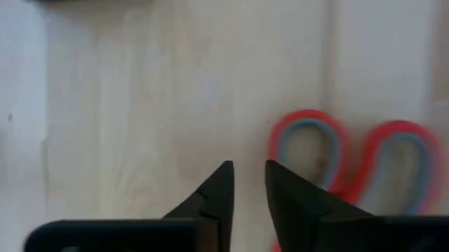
Figure out the distance from the fingertips to the red-handled scissors at (366, 162). I need it in metres. Format: JSON
=> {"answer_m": 0.07}
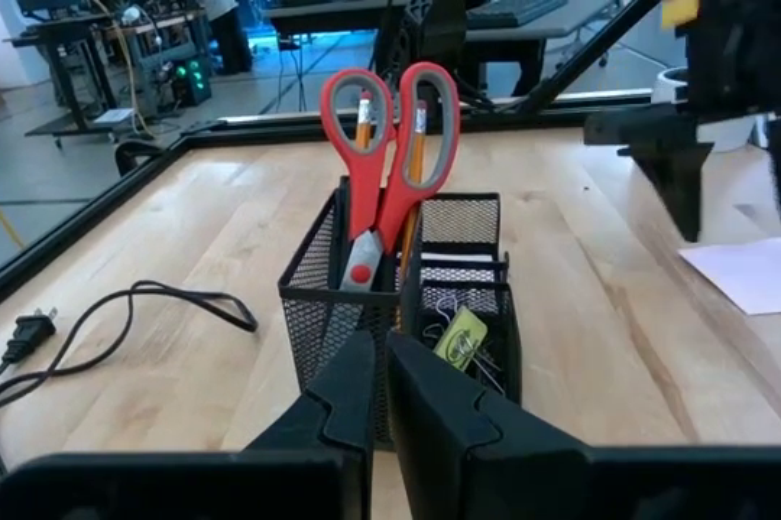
Figure out the distance from the fingertips to the plug at (31, 332). I need it in metres. Format: JSON
=> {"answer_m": 0.33}
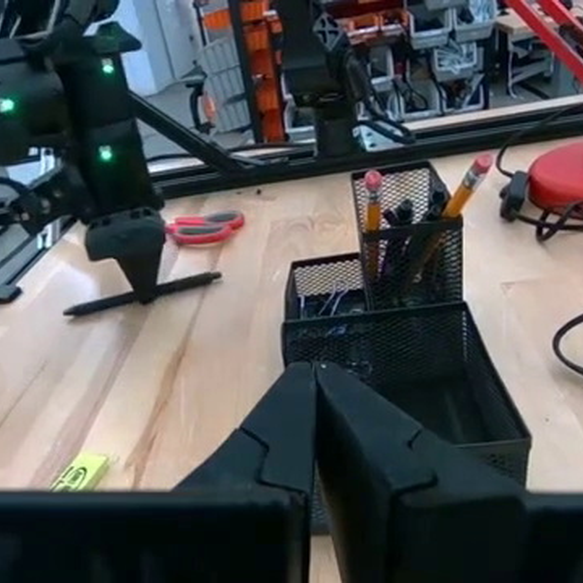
Figure out the distance from the fingertips to the pen at (170, 290). I need it in metres. Format: JSON
=> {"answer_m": 0.38}
